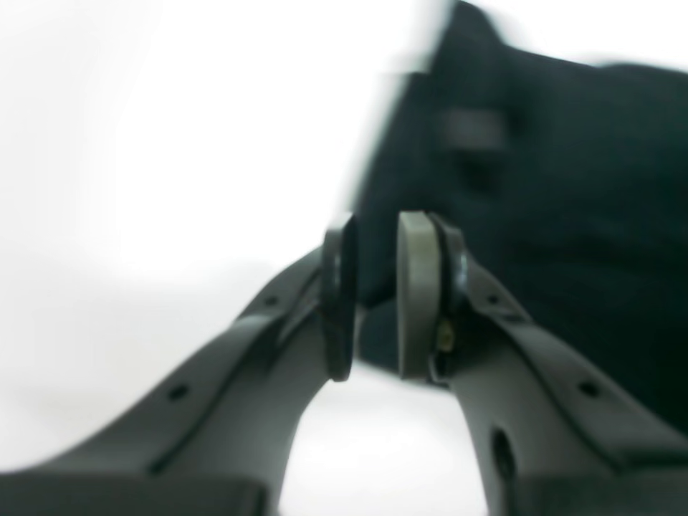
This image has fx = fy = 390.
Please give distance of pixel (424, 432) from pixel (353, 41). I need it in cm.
About 22.7 centimeters
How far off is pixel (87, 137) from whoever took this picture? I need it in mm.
About 288 millimeters
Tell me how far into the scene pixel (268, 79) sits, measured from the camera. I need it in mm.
About 250 millimeters
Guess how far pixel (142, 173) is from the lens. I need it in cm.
About 27.0 centimeters
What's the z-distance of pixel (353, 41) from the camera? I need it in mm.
About 235 millimeters
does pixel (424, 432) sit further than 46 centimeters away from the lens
No
